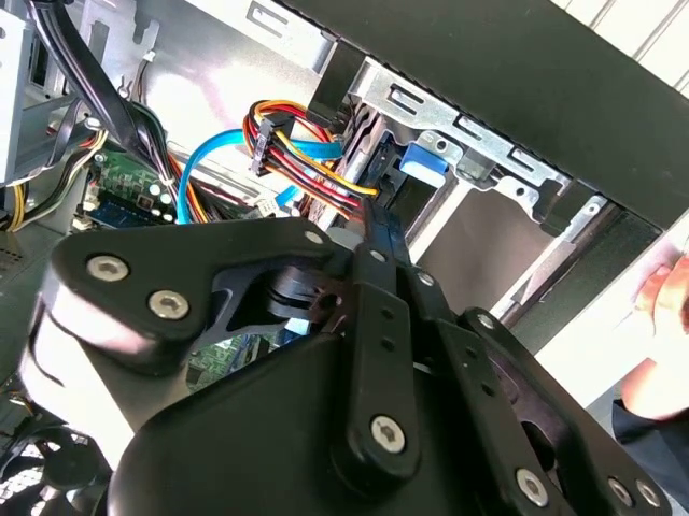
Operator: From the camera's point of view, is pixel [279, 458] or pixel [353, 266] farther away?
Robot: pixel [353, 266]
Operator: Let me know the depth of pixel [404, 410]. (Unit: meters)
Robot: 0.071
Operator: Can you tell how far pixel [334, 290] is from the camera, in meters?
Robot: 0.112
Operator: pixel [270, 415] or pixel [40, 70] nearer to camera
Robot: pixel [270, 415]
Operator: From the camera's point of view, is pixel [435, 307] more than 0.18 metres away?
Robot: no
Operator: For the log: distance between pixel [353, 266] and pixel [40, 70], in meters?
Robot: 0.291
